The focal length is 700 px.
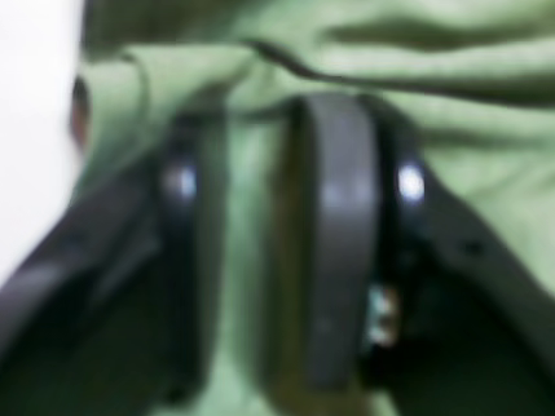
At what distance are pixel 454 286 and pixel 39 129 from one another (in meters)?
0.07

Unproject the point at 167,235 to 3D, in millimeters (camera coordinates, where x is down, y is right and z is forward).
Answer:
(4, -14, 92)

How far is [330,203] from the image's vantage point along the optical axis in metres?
0.09

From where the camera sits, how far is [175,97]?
106mm

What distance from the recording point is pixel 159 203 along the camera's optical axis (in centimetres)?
9.3

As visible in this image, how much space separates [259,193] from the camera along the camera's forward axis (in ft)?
0.37

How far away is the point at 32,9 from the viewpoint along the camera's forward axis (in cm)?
10.7

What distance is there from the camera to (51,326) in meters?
0.07

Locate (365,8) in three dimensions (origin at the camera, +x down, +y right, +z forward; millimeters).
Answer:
(-32, 14, 112)

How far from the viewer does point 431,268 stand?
0.09 meters

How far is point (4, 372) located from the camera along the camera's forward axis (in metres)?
0.07

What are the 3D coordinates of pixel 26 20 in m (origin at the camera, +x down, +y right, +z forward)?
(-0.029, -0.039, 0.107)

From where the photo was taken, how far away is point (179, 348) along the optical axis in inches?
3.96
